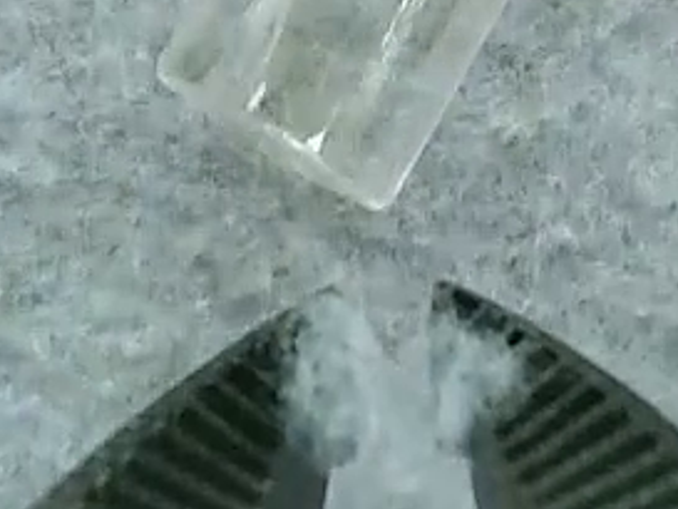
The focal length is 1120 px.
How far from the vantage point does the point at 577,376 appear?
116 mm

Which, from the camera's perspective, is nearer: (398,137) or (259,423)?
(259,423)

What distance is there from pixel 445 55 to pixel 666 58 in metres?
0.039

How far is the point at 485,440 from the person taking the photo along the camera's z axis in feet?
0.372

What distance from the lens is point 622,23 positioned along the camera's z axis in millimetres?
193

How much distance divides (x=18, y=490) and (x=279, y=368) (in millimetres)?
96

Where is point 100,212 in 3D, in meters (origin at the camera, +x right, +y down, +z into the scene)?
(-0.042, -0.008, 0.202)

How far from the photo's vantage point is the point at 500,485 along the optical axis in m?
0.107

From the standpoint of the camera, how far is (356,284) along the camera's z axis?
0.646 ft

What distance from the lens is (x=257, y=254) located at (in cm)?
19.9

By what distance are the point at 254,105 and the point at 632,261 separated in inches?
2.83

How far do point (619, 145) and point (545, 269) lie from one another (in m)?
0.025

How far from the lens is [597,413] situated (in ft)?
0.363

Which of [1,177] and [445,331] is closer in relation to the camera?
[445,331]

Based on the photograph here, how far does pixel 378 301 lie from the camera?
0.644 ft

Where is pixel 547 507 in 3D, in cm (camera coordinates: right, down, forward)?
(1.9, 2.2, 10.1)

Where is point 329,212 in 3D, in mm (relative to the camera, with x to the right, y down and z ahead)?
(-2, -7, 198)

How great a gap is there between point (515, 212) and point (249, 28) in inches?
2.27

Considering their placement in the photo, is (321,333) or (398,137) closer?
(321,333)

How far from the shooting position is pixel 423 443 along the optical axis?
0.194 metres

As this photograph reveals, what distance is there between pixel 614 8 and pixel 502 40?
0.068ft
